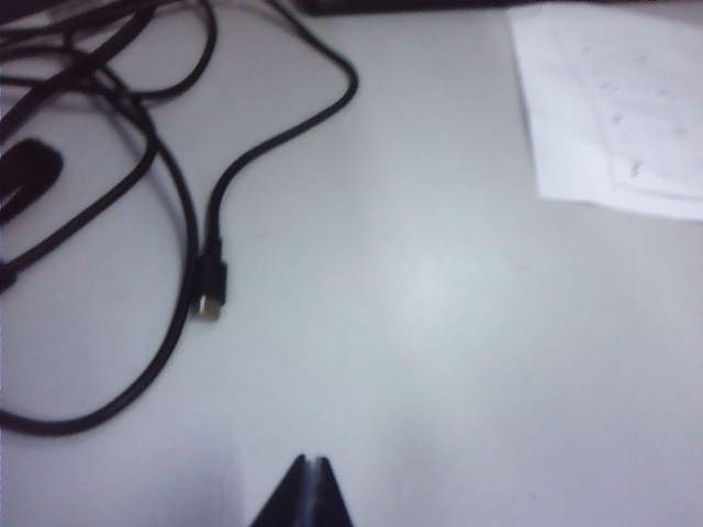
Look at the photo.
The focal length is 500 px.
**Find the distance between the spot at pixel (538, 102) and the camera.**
267 mm

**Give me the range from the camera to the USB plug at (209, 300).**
165 mm

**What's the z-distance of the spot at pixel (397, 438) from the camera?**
152 mm

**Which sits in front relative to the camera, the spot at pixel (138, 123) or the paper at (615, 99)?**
the spot at pixel (138, 123)

